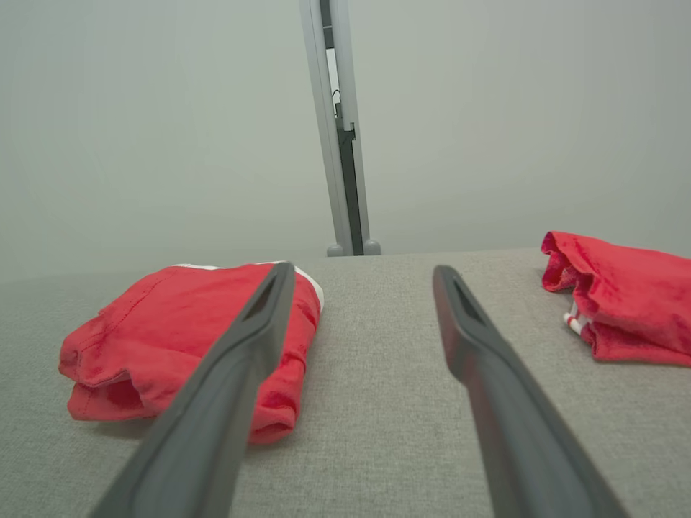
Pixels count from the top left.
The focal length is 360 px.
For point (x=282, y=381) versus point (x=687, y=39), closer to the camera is point (x=282, y=381).
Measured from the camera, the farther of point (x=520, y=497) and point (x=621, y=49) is point (x=621, y=49).
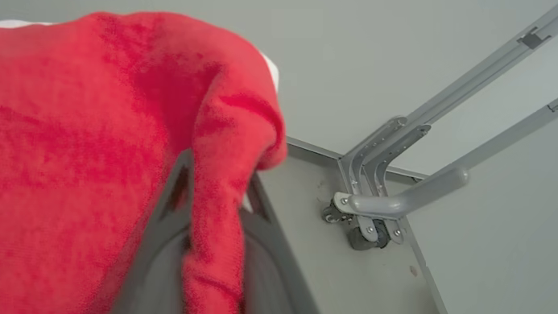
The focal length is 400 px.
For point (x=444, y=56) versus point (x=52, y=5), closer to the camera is point (x=52, y=5).
